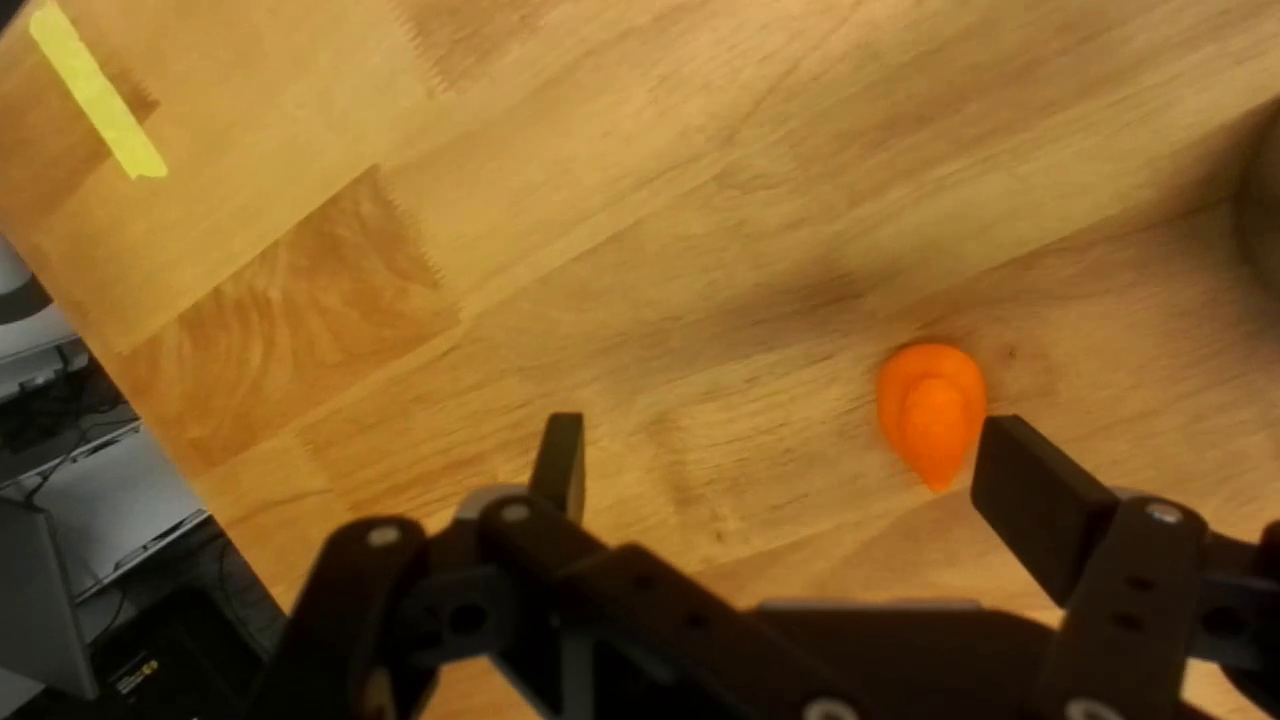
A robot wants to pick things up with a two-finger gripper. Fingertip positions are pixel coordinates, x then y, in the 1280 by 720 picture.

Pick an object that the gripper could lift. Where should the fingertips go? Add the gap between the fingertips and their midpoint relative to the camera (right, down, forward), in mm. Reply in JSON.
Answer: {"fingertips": [[844, 382], [993, 428]], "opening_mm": 56, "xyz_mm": [103, 16, 276]}

